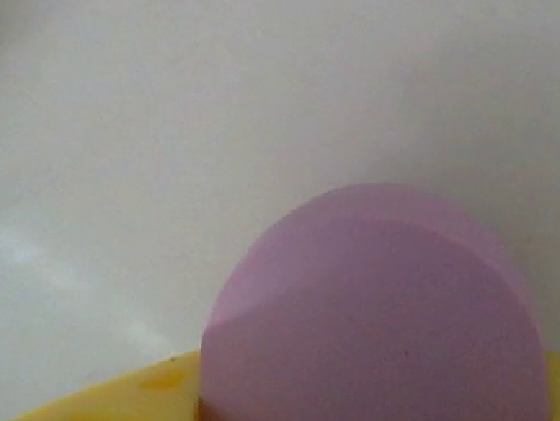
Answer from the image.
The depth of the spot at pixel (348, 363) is 2.8 in.
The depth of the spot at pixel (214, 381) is 3.0 in.
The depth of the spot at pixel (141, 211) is 4.8 in.
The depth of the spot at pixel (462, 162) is 4.1 in.
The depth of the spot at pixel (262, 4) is 4.3 in.
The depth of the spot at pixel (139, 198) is 4.8 in.
